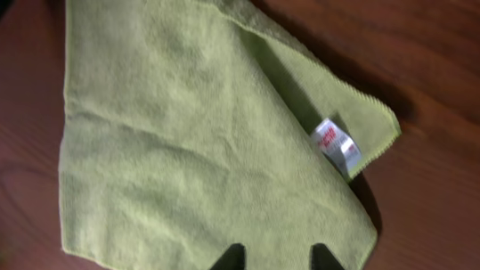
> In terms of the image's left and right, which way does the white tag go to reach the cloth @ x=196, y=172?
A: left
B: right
A
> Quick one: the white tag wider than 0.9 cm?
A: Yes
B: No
A
